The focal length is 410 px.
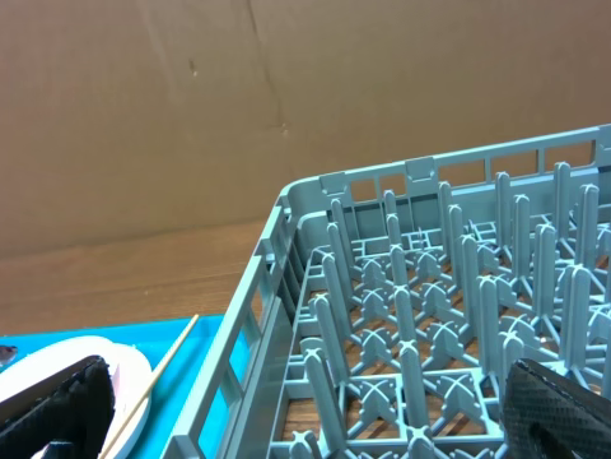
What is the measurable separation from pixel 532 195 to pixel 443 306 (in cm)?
17.0

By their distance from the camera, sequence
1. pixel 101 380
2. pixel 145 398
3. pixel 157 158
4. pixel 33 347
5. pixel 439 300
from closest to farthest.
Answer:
1. pixel 101 380
2. pixel 145 398
3. pixel 439 300
4. pixel 33 347
5. pixel 157 158

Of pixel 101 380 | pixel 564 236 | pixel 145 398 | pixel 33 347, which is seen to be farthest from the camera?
pixel 33 347

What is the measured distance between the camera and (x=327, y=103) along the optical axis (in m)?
0.558

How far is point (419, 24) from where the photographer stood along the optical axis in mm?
496

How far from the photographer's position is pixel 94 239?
0.736 m

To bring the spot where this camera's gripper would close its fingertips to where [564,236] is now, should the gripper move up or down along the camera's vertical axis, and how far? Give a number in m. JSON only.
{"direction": "up", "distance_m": 0.028}

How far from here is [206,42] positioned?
54.3 cm

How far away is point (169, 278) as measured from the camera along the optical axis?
556 millimetres

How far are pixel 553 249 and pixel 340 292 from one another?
0.165 m

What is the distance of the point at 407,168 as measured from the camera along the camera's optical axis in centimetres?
43.7

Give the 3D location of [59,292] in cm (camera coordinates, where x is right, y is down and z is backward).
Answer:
(-35.7, 9.1, -59.6)

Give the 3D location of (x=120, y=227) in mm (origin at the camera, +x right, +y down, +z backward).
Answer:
(-320, -3, -713)

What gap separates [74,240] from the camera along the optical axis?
745mm

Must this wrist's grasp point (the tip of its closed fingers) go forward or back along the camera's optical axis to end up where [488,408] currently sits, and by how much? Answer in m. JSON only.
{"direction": "forward", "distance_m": 0.163}

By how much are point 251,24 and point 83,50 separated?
0.812ft

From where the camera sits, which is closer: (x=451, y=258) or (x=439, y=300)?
(x=439, y=300)

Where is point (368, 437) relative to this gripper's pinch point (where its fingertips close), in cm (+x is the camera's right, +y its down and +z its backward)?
(4.1, 10.3, -17.6)

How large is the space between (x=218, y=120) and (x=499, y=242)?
1.326 feet

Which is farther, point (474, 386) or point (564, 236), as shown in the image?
point (564, 236)

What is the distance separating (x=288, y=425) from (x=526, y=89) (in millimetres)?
477

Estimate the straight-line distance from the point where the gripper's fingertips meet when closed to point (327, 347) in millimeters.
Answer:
208

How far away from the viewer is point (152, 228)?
704 mm

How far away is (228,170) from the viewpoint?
0.629 metres

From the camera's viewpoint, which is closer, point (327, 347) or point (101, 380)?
point (101, 380)

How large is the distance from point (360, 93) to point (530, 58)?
20.7 centimetres

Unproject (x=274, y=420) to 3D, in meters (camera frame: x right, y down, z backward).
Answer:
(-0.021, 0.131, -0.284)
